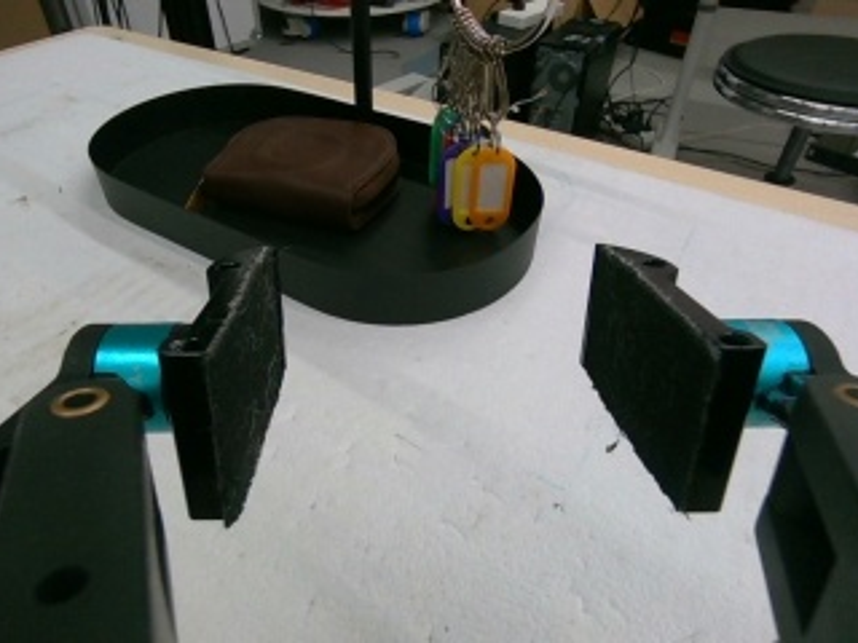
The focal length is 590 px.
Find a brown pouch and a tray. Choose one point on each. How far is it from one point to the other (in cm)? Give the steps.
Brown pouch: at (304, 167), depth ≈ 33.6 cm
Tray: at (411, 282), depth ≈ 25.7 cm
Gap in the image plane ≈ 9.3 cm
Depth gap = 33.6 - 25.7 = 7.9 cm
Total distance = √(gap in the image plane² + depth gap²) = √(9.3² + 7.9²) = 12.2 cm
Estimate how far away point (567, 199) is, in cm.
36.0
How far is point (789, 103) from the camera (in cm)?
83.5
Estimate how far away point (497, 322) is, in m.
0.275
